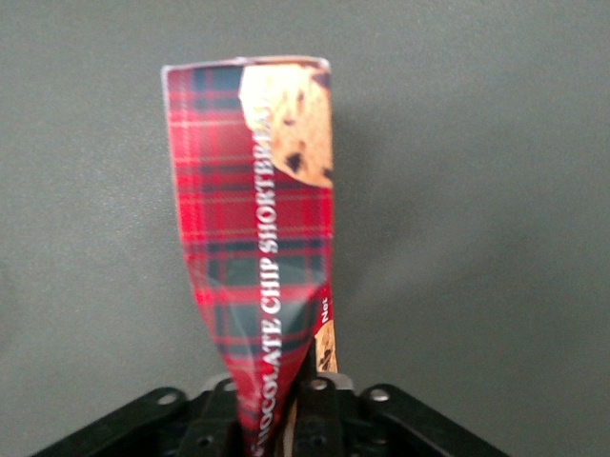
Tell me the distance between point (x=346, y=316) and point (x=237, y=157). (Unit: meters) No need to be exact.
0.12 m
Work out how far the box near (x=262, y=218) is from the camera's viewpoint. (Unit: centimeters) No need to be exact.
9 cm
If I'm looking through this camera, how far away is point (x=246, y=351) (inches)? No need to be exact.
4 in
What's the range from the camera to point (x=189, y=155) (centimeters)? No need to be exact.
8 cm
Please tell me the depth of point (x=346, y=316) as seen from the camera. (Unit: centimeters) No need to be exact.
19 cm
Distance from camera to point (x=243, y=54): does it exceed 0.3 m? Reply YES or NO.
NO
